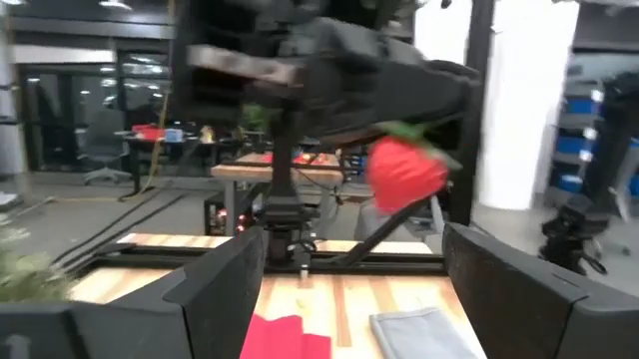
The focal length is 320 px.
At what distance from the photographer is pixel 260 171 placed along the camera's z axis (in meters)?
1.878

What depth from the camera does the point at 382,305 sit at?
555mm

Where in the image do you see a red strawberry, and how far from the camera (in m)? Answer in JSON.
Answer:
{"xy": [404, 174], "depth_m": 0.133}

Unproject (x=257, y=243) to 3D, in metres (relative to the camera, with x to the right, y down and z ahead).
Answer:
(-0.019, 0.018, 0.095)

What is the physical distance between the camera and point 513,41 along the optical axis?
3836mm

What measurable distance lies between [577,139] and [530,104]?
34.02 inches

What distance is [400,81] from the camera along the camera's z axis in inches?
5.48

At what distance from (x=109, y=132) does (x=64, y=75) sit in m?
0.998

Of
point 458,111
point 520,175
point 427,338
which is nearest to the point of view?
point 458,111

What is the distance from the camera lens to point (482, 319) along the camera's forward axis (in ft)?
0.277

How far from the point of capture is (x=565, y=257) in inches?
26.51

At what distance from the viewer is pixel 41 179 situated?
4.428 meters

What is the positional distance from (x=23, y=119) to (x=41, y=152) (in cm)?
47.2

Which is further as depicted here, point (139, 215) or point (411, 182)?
point (139, 215)

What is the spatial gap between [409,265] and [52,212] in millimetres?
4016

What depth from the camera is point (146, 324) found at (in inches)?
1.88

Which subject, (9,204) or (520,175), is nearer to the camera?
(9,204)

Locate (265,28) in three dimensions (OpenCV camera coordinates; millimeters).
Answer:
(-30, -80, 167)
